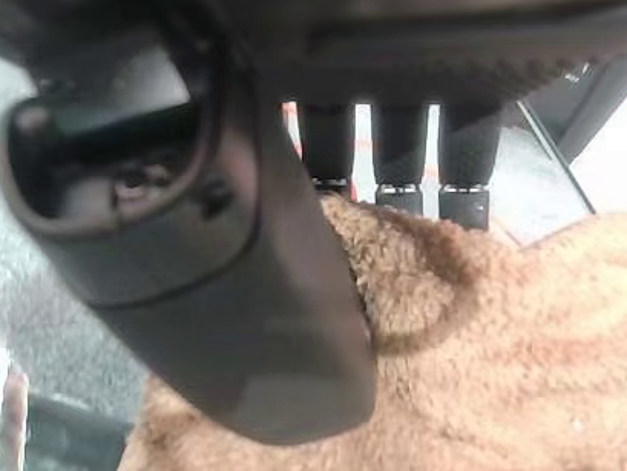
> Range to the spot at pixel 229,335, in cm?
Around 6.8 centimeters.
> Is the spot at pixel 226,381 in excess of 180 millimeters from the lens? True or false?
false
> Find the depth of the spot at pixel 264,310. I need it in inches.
It's roughly 2.7 inches from the lens.
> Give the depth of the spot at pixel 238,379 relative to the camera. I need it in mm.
It's about 76 millimeters away.
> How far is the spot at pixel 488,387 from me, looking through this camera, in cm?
I'd say 9.4 centimeters.
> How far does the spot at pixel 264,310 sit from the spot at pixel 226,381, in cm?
I'd say 1.6 centimeters.
